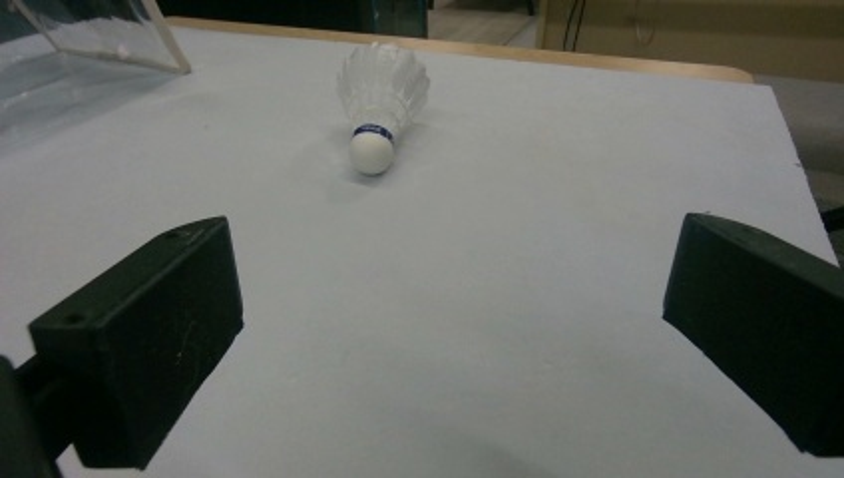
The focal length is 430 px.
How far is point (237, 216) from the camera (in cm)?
23.8
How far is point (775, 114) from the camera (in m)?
0.284
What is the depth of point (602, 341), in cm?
16.3
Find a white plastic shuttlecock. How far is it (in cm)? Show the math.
Pixel: (383, 78)
Edges: (345, 109), (421, 109)
Apparent span = 421 - 345 = 76 px
Physical span ≈ 5.2 cm
Depth = focal length * physical span / apparent span = 430 * 5.2 / 76 = 29.4 cm
